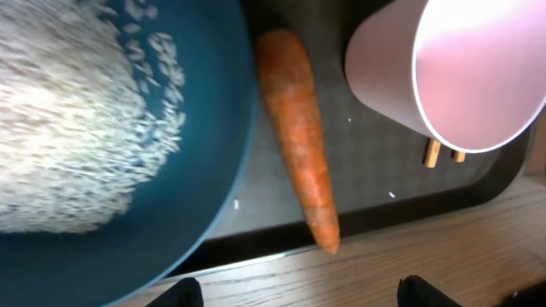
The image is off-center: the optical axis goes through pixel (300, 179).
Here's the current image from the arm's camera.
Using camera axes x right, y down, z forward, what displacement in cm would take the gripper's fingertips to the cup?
8.5, -9.8, 8.0
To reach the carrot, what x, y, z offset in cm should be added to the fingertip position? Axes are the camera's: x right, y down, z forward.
-0.7, -8.4, 6.8
